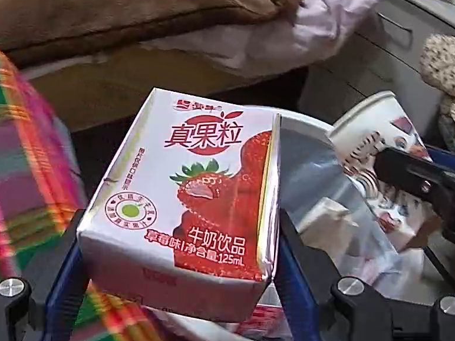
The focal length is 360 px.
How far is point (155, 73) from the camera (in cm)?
71.9
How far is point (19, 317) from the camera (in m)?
0.070
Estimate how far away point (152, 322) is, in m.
0.190
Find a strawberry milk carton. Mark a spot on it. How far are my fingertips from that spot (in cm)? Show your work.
Where the fingertips would meet: at (182, 217), depth ≈ 13.1 cm
Strawberry milk carton: at (178, 228), depth ≈ 9.4 cm
Forward = object depth − fingertip depth = 9.4 − 13.1 = -3.7 cm
Right of the fingertips ≈ -0.1 cm
Down from the fingertips ≈ -0.6 cm
Straight-line distance = √(forward² + right² + down²) = √((-3.7)² + (-0.1)² + (-0.6)²) = 3.7 cm
